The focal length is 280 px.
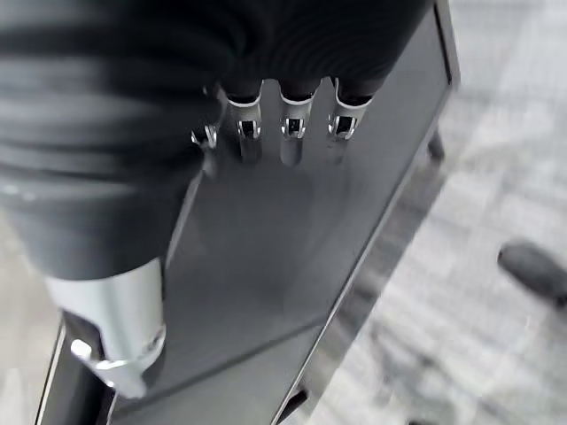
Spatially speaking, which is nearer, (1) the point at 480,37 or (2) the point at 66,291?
(2) the point at 66,291

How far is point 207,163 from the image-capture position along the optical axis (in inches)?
6.65

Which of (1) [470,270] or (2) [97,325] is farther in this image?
(1) [470,270]

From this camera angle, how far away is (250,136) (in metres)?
0.159

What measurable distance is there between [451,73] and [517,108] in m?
0.300

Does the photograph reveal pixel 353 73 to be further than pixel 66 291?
Yes

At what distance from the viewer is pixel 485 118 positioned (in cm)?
57.1

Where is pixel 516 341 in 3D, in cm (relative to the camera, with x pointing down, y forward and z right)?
(21.1, 50.8, 44.8)

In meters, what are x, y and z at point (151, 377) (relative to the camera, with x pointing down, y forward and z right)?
(0.045, 0.083, -0.035)

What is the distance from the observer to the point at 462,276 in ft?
1.867

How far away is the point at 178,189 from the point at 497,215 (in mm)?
664

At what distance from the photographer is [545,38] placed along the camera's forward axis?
1.691 feet

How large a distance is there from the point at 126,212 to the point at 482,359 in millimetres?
696

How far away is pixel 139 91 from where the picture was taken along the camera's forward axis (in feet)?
0.165

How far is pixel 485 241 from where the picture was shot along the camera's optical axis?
1.810 ft

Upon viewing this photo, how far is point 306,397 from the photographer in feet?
2.488

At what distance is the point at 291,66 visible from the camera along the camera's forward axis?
2.96 inches

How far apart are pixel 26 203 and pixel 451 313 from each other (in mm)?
692

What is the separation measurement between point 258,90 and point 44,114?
99 millimetres

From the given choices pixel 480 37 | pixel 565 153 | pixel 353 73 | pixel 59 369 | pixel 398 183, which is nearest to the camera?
pixel 353 73

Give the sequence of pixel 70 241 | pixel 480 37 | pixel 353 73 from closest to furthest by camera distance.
pixel 70 241 → pixel 353 73 → pixel 480 37

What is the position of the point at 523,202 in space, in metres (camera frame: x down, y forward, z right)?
(-0.044, 0.523, 0.473)

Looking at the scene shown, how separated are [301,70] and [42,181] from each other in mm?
66
